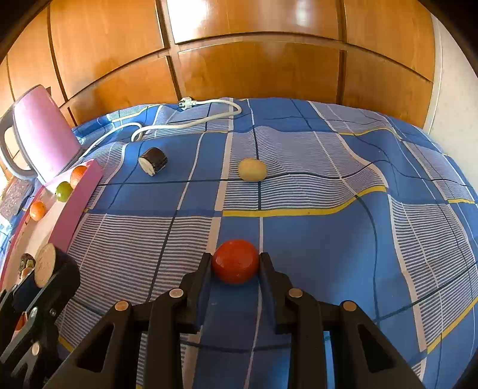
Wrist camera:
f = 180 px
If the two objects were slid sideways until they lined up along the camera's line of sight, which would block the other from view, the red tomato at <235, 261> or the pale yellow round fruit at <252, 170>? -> the red tomato
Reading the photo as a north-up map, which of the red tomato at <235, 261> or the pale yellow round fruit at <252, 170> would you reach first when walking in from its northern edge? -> the pale yellow round fruit
